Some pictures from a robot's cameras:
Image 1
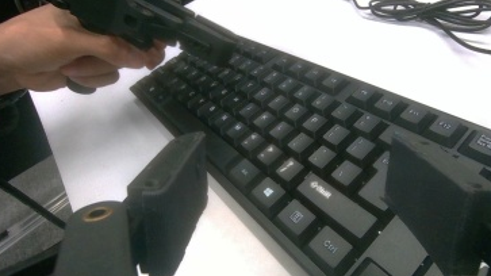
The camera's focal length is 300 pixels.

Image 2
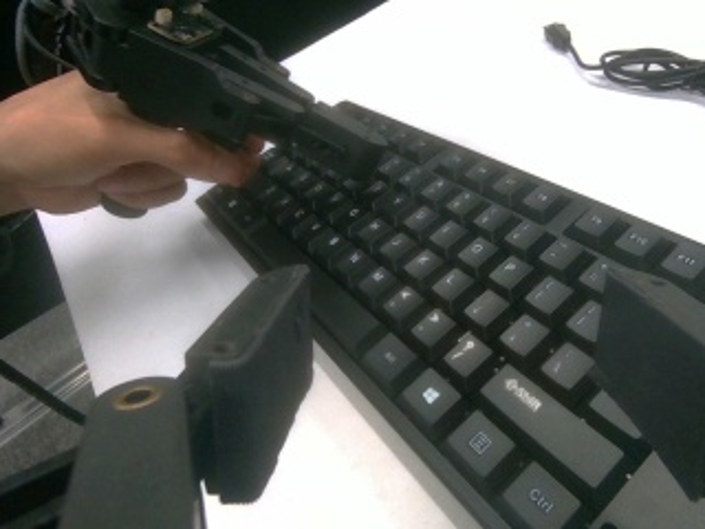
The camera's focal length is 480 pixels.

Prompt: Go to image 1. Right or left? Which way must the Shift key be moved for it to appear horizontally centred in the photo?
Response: Left.

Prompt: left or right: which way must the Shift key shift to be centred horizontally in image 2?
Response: Left.

